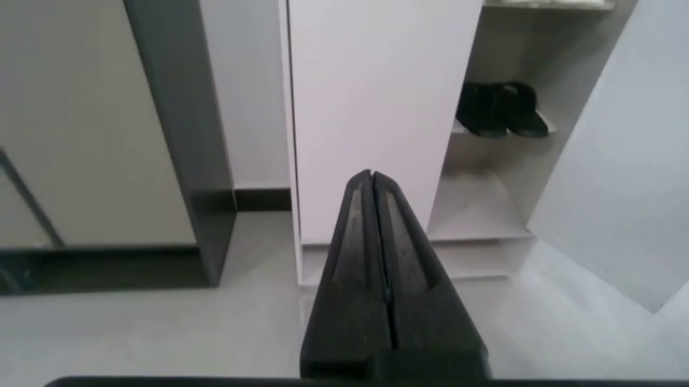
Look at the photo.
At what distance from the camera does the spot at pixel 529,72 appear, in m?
0.72 m.

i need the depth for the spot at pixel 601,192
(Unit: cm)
59 cm.

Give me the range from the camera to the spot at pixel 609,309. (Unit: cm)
77 cm.

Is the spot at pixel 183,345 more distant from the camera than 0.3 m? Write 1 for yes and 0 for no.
1

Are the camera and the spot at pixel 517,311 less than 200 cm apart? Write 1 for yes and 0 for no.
1

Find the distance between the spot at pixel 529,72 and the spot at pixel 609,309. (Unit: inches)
22 in.

